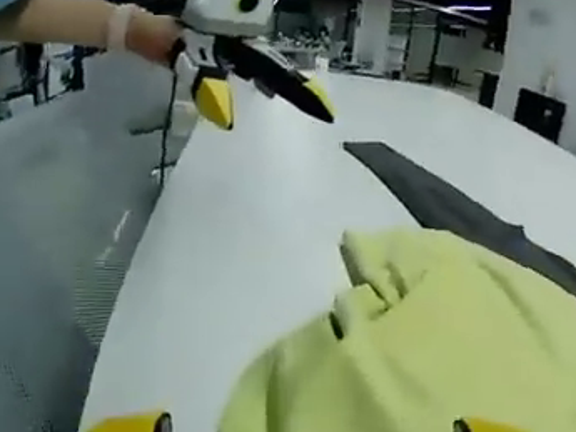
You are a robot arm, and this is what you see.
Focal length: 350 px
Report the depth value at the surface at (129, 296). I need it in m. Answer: 0.255 m
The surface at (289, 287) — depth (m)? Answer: 0.280 m
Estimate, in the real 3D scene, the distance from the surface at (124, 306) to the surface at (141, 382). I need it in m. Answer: 0.075 m
